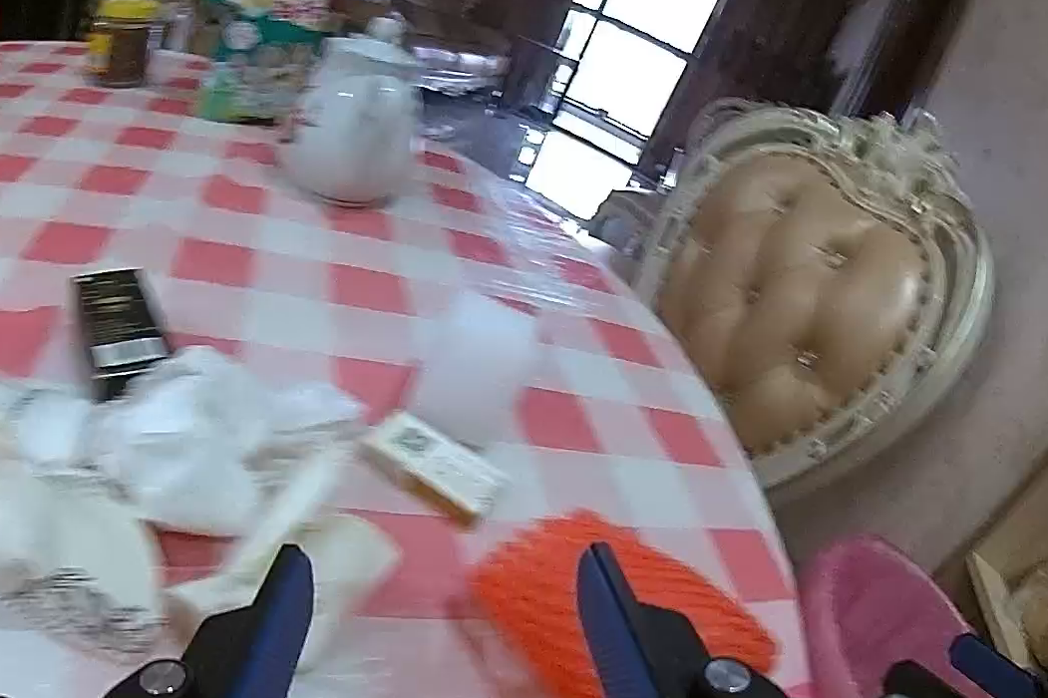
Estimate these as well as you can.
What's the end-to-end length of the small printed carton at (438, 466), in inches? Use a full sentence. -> The object referred to as the small printed carton at (438, 466) is roughly 2.8 inches long.
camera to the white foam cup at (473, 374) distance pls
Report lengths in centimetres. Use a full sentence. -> The white foam cup at (473, 374) lies at roughly 30.7 centimetres from the camera.
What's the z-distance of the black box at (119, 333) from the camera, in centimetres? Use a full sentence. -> Along the camera's viewing axis, the black box at (119, 333) is 25.7 centimetres out.
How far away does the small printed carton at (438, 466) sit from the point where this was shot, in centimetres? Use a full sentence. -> Relative to the camera, the small printed carton at (438, 466) sits at a depth of 30.0 centimetres.
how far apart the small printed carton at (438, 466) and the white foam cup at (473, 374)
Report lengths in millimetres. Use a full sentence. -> The 3D distance between the small printed carton at (438, 466) and the white foam cup at (473, 374) comes to 49 millimetres.
